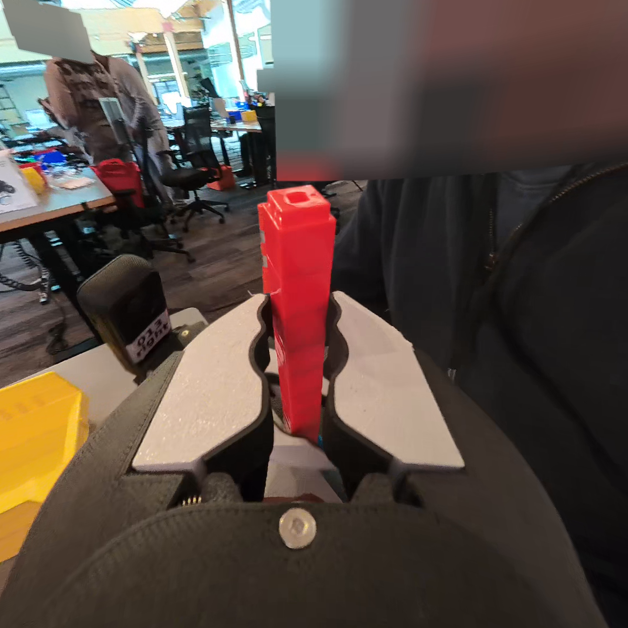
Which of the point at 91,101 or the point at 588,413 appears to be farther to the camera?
the point at 91,101

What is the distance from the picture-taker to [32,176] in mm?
1653

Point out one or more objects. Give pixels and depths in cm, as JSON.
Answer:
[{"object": "yellow plastic bin", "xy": [10, 443], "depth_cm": 45.0}]

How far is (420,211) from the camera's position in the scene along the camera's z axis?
0.362 m

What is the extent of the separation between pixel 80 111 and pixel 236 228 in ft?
4.660

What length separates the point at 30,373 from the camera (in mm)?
1584

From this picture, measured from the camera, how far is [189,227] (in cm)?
318.5

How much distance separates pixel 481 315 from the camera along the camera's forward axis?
1.000 ft

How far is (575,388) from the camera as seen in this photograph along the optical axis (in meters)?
0.245

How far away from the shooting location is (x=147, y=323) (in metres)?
0.202

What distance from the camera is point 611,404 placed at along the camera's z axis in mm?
228

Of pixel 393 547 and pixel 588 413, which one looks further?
pixel 588 413

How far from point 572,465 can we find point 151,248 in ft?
9.365

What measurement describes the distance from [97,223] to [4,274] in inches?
62.00

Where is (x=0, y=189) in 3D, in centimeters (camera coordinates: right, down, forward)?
(-143.1, -56.5, 129.3)

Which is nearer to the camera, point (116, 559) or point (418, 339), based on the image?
point (116, 559)

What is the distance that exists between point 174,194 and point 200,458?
3.885 meters

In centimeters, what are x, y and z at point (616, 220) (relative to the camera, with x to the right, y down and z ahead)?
(21.3, -6.6, 22.5)
